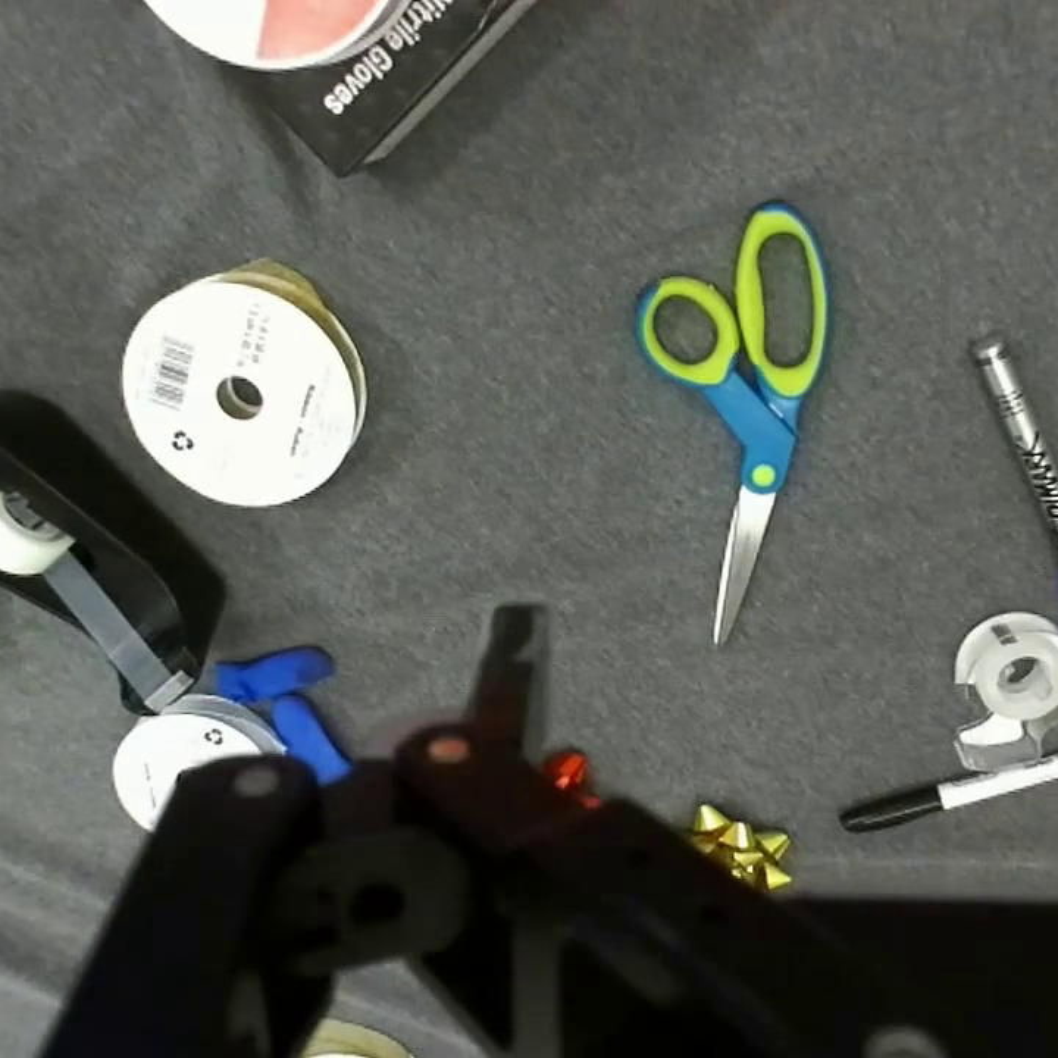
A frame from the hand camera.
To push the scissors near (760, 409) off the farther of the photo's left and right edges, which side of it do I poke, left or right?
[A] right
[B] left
A
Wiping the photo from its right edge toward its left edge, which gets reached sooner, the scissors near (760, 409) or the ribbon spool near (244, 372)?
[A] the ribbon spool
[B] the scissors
B
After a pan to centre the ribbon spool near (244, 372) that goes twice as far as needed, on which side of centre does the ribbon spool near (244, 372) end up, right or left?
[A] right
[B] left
A
